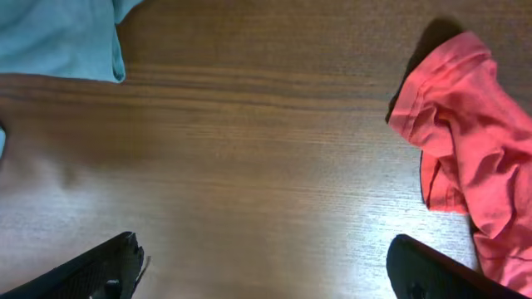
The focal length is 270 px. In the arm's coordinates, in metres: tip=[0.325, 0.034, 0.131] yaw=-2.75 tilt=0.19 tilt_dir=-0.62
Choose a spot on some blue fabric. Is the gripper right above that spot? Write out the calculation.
Blue fabric: at (60, 42)
Where the gripper would land: (281, 146)
Error right in the picture ≈ -0.174 m
Error up in the picture ≈ 0.085 m
Picture right, in the arm's axes = (cos(yaw), sin(yaw)) = (cos(-2.75), sin(-2.75)) = (-0.924, -0.382)
Picture up, in the arm's axes = (-sin(yaw), cos(yaw)) = (0.382, -0.924)
Move = error right × picture right + error up × picture up = -0.174 × (-0.924, -0.382) + 0.085 × (0.382, -0.924) = (0.193, -0.012) m
New position = tip + move = (0.325, 0.034) + (0.193, -0.012) = (0.518, 0.022) m
Distance to move = √(0.193² + (-0.012)²) = 0.193 m
Lined up (within 0.02 m)? 0.193 ≥ 0.02, so no
